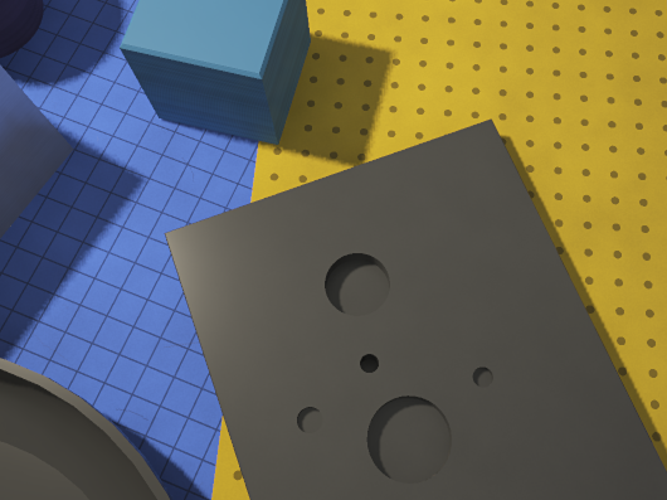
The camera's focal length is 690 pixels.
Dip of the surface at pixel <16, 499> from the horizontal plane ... 0 degrees
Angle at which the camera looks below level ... 71 degrees
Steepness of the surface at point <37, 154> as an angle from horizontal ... 90 degrees
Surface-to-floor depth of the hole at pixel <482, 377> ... 4 millimeters
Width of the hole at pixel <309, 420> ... 11 millimeters
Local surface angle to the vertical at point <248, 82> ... 1 degree
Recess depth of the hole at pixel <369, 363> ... 13 millimeters
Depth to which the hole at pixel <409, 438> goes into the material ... 7 millimeters
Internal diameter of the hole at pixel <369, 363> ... 8 millimeters
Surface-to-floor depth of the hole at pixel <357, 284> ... 9 millimeters
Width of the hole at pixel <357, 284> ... 28 millimeters
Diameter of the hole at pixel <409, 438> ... 34 millimeters
